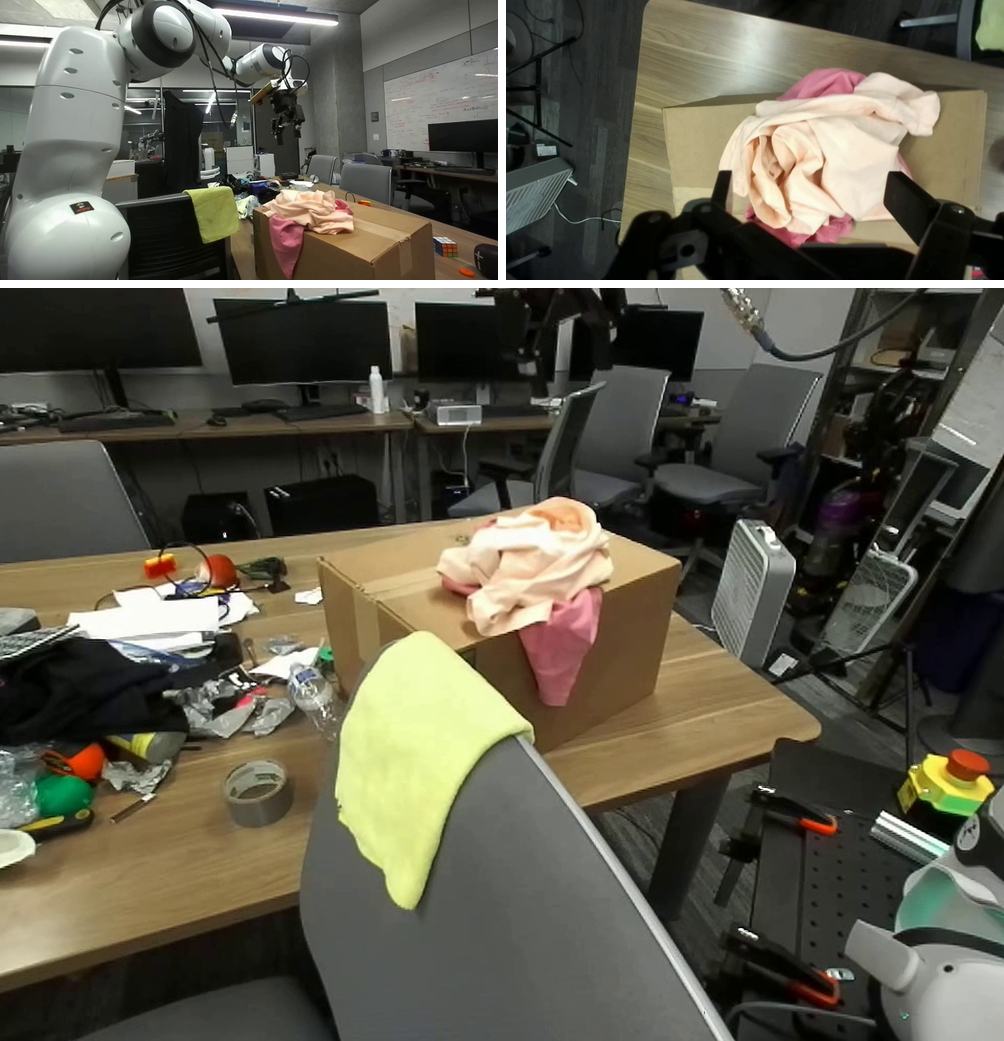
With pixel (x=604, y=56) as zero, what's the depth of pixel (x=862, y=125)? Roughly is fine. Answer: -1251 millimetres
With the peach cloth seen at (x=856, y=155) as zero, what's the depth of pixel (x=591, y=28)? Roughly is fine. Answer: 1236 millimetres
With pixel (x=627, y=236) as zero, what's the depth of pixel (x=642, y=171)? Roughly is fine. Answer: 721 millimetres
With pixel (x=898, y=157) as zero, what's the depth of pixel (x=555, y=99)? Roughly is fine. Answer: 1361 millimetres
